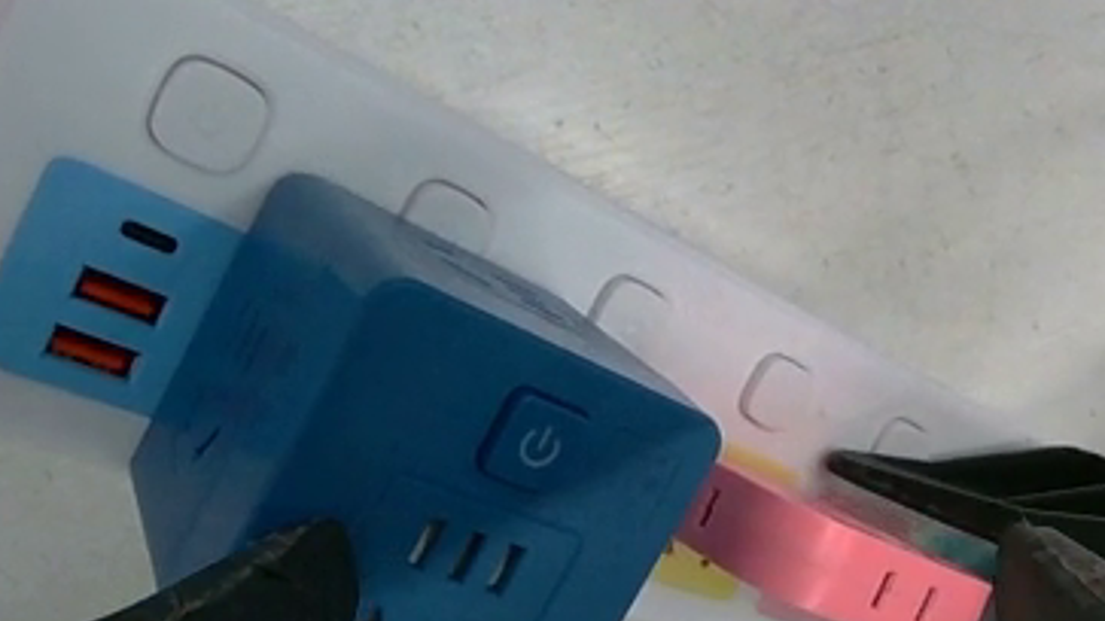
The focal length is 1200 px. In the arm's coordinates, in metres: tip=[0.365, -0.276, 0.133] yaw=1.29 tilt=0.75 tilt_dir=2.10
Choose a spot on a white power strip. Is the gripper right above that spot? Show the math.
White power strip: at (114, 56)
Spot straight below the gripper: (584, 485)
Gap right in the picture ≈ -0.044 m
Gap up in the picture ≈ 0.056 m
Picture right, in the arm's axes = (cos(yaw), sin(yaw)) = (cos(1.29), sin(1.29)) = (0.277, 0.961)
Picture up, in the arm's axes = (-sin(yaw), cos(yaw)) = (-0.961, 0.277)
Move = gap right * picture right + gap up * picture up = -0.044 * (0.277, 0.961) + 0.056 * (-0.961, 0.277) = (-0.066, -0.027) m
New position = tip + move = (0.365, -0.276) + (-0.066, -0.027) = (0.299, -0.303) m
Length of the move = sqrt((-0.066)^2 + (-0.027)^2) = 0.071 m
Lined up (within 0.02 m)? 0.071 >= 0.02, so no
